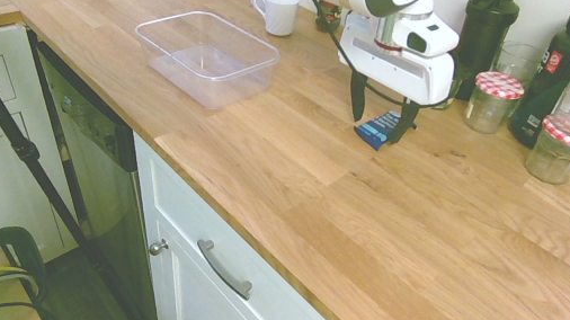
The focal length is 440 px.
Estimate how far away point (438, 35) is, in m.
0.60
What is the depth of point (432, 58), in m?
0.60
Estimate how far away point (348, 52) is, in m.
0.72
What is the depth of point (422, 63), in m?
0.60
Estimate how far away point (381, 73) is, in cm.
68.1
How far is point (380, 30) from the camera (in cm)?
62.3
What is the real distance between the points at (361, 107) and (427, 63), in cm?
18.4
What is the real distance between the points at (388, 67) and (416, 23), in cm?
8.4
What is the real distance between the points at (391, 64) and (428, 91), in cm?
7.5
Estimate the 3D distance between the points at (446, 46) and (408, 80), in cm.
7.3
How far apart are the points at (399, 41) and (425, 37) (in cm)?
3.7
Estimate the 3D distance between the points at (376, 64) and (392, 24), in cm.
8.8
